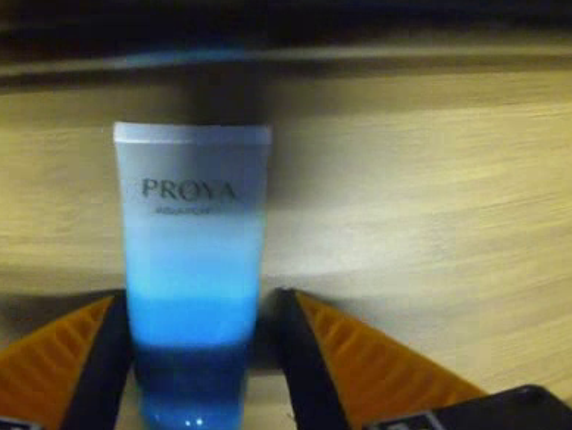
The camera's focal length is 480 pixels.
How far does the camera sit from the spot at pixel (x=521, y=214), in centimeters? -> Maybe 14.9 cm.
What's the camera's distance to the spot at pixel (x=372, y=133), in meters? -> 0.134 m.
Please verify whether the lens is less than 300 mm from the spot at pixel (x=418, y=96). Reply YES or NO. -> YES
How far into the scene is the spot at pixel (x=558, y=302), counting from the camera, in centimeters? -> Roughly 16.2 cm from the viewpoint.
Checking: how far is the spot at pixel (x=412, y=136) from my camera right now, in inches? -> It's about 5.3 in away.
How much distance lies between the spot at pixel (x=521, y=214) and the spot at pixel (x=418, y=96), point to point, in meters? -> The distance is about 0.059 m.
